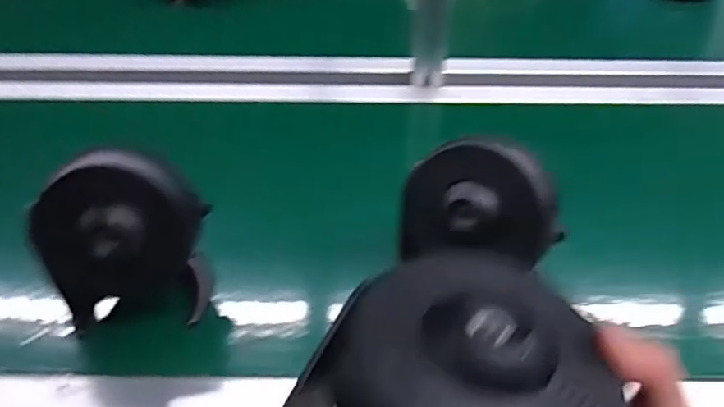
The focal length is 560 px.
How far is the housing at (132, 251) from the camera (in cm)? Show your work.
Opposite edges: (29, 212), (210, 211)
Actual span: about 14.2 cm
Span in pixels = sqrt((210 - 29)^2 + (212 - 211)^2) = 181 px
Distance from the camera = focal length * actual span / span in pixels = 560 * 14.2 / 181 = 43.9 cm
